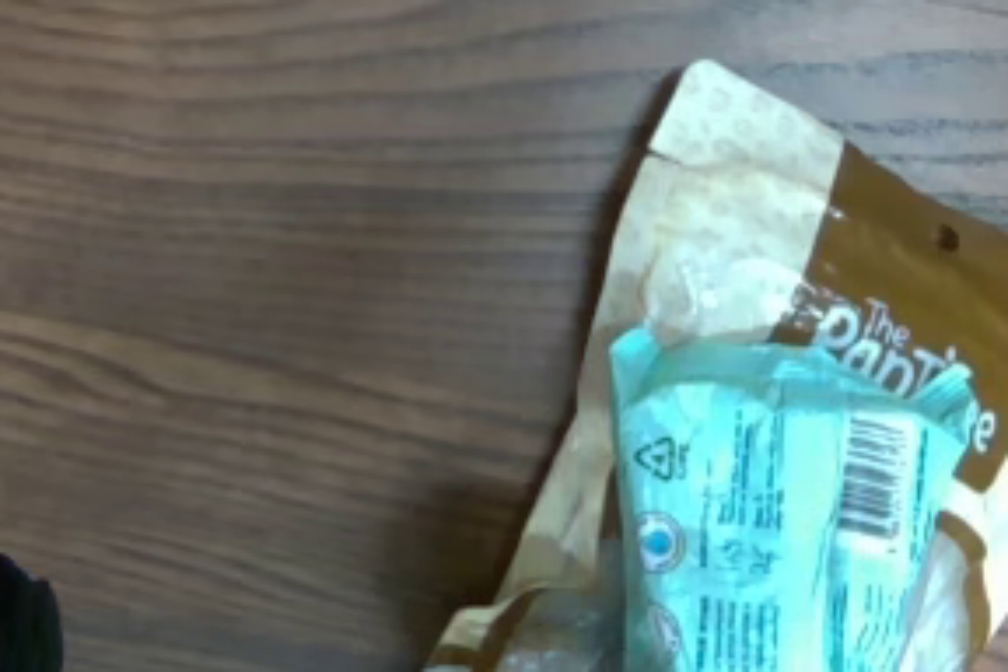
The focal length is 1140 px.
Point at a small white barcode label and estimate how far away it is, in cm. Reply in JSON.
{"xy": [876, 460], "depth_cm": 24.3}
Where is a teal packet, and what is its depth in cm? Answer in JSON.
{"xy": [782, 463], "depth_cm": 24.3}
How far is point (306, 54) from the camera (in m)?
0.30
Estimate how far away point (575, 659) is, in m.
0.28
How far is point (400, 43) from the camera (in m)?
0.30
